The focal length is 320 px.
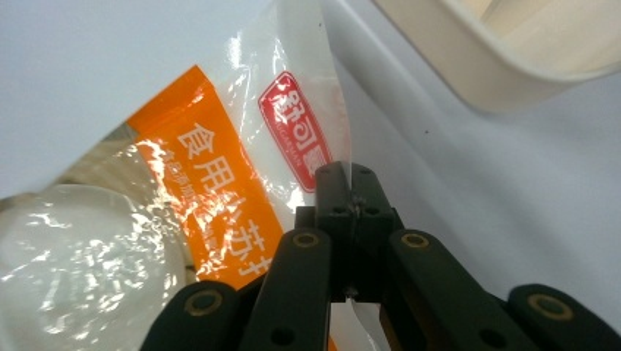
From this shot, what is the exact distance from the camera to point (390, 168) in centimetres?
15.0

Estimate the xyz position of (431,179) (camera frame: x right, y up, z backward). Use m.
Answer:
(0.056, -0.002, -0.147)

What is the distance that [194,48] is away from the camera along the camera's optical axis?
174mm

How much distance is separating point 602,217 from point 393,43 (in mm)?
121

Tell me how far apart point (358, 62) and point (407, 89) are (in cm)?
2.8

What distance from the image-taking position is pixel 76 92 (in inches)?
7.19

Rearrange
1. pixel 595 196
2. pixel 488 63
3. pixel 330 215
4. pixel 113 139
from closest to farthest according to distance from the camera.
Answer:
1. pixel 330 215
2. pixel 488 63
3. pixel 595 196
4. pixel 113 139

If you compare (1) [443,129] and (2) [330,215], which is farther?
(1) [443,129]

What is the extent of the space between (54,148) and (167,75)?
7.9cm

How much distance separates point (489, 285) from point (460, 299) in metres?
0.103

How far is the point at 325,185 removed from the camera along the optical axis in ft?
0.317

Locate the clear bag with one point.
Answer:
(182,190)

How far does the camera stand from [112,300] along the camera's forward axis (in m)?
0.159

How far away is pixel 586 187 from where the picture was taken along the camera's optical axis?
13.7 centimetres

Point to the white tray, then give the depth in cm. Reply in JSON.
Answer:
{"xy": [513, 66], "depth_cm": 9.8}

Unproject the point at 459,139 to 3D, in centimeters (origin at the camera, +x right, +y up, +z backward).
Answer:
(6.9, 1.7, -14.8)

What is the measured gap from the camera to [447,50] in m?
0.127

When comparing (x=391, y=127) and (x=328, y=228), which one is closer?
(x=328, y=228)

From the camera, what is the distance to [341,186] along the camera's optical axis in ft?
0.313
